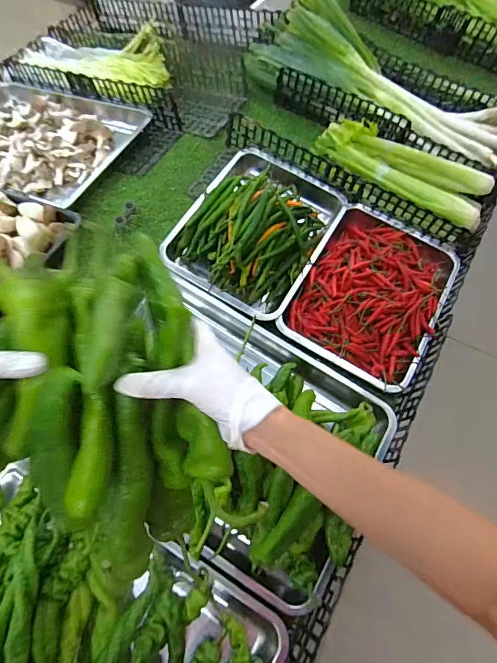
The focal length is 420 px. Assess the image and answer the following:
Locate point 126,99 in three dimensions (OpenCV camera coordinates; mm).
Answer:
(-299, -567, 1018)

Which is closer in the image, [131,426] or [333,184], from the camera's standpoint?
[131,426]

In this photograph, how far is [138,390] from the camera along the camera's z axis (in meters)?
0.32

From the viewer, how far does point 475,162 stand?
91.5 cm

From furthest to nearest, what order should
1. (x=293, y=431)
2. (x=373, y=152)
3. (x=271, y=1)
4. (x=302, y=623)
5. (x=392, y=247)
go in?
(x=271, y=1)
(x=373, y=152)
(x=392, y=247)
(x=302, y=623)
(x=293, y=431)

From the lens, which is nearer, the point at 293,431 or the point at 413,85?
the point at 293,431

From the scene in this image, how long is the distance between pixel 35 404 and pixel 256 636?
56.1 cm

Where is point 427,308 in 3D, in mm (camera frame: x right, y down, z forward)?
(360, -45, 845)

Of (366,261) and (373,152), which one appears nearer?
(366,261)

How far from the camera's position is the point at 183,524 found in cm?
43.4

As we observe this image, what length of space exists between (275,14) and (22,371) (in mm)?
1125

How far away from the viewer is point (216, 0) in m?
1.11

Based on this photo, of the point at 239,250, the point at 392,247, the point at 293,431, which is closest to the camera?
the point at 293,431

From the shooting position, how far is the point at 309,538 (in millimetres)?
647

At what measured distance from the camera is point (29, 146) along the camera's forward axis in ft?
3.19

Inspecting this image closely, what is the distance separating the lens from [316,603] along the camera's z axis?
0.63m

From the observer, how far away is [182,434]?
371 millimetres

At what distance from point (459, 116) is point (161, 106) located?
27.41 inches

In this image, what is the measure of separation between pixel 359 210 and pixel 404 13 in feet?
2.11

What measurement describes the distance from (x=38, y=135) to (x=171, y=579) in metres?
1.01

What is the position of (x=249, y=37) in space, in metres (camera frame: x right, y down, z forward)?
(0.002, -0.781, 1.114)

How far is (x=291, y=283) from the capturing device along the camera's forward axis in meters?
0.86

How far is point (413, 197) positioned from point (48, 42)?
110.9 centimetres
